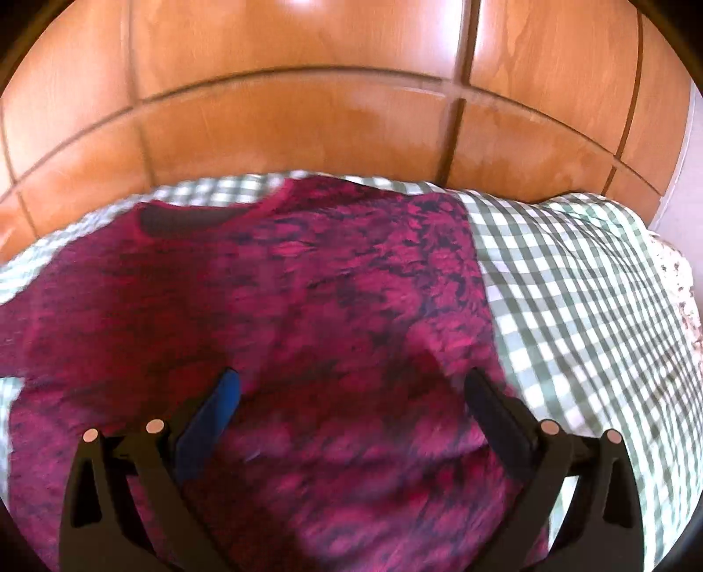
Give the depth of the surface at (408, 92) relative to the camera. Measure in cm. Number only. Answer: 23.2
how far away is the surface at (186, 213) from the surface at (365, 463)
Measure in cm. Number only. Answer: 25.2
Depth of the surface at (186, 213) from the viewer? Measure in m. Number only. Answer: 0.219
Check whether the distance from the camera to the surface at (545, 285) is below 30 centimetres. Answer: yes
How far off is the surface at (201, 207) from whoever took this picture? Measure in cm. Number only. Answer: 22.7
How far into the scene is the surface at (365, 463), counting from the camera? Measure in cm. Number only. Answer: 10.6
